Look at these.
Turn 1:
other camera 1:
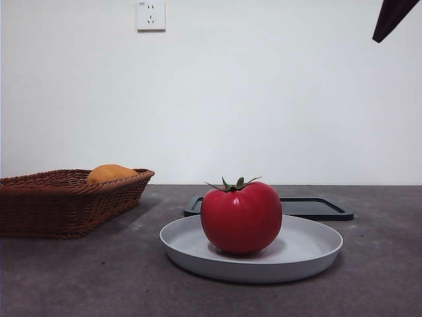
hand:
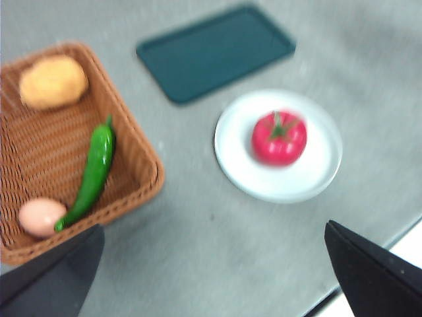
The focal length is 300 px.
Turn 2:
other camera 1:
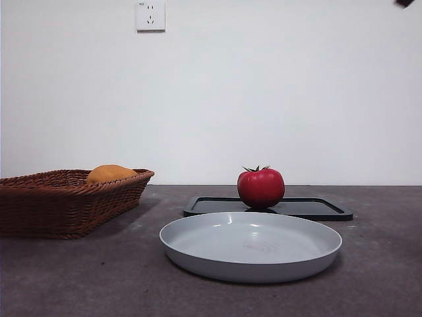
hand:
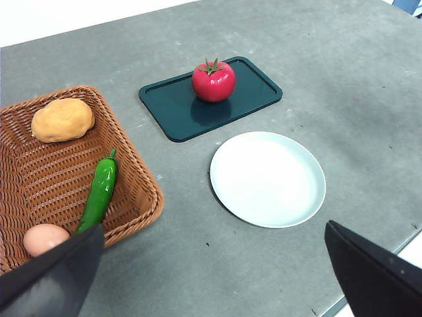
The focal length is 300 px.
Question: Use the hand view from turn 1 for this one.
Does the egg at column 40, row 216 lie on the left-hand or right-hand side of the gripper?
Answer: Left

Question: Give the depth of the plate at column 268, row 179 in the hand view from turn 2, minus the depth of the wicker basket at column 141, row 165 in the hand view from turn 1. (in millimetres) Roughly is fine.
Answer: 107 mm

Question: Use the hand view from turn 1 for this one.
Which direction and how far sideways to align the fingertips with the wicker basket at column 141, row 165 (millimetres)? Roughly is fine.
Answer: Left 96 mm

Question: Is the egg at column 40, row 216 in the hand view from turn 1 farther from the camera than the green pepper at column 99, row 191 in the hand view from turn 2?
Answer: No

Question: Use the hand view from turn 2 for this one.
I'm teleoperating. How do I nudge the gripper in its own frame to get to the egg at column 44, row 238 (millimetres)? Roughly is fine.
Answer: Left 208 mm / down 146 mm / forward 201 mm

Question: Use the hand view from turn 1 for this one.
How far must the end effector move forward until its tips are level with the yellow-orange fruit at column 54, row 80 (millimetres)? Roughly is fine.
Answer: 327 mm

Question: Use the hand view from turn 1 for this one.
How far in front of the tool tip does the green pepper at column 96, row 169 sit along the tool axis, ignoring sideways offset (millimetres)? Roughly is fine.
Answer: 253 mm

